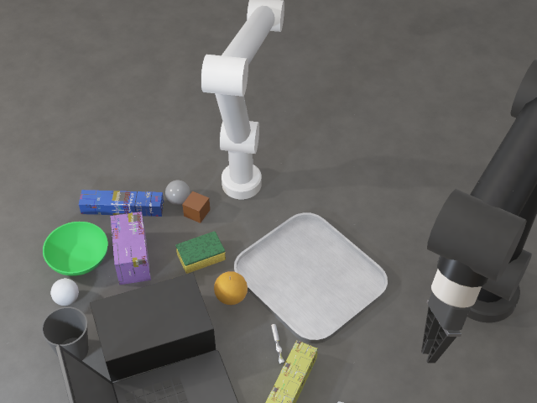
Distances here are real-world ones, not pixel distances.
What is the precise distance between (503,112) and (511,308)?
60.9 cm

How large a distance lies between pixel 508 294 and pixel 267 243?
1.737 feet

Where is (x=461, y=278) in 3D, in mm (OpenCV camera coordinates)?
(297, 118, 1353)

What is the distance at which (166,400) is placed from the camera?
1.690m

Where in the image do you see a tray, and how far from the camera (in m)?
(310, 277), 1.885 m

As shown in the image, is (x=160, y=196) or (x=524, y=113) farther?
(x=160, y=196)

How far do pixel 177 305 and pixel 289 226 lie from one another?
35.6 centimetres

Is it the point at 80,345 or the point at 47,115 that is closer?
the point at 80,345

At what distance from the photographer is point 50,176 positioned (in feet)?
6.809

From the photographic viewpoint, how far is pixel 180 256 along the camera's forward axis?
6.186ft

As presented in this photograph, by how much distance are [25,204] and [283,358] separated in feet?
2.341

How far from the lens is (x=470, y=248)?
1314 millimetres

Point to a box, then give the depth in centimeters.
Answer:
(130, 248), 184.6 centimeters

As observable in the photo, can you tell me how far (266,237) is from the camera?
194.0 cm

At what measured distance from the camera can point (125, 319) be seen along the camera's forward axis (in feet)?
5.665

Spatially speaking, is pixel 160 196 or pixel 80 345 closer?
pixel 80 345

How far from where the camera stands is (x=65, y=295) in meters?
1.806

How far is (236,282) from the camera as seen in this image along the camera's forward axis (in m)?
1.805

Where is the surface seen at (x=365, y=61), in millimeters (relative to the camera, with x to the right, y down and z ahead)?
(258, -372, 2332)
